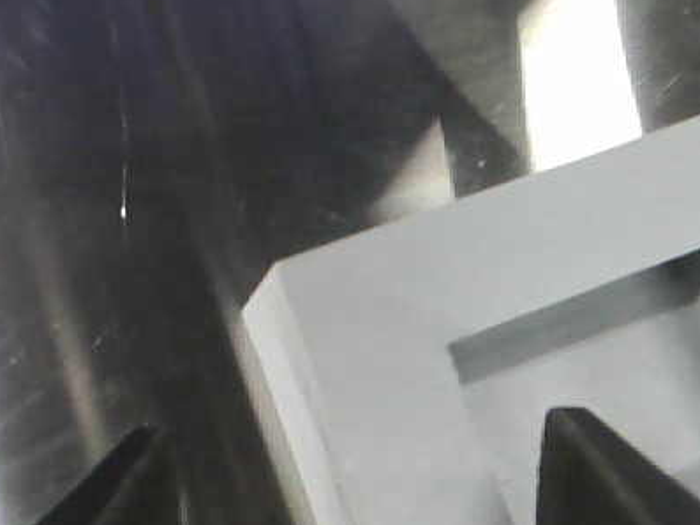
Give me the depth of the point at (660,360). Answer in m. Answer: About 0.155 m.
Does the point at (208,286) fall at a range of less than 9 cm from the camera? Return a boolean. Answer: False
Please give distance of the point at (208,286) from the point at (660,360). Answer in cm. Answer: roughly 10.3 cm
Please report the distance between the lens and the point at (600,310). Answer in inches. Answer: The depth is 6.1 in.
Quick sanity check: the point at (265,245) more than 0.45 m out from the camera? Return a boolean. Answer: False
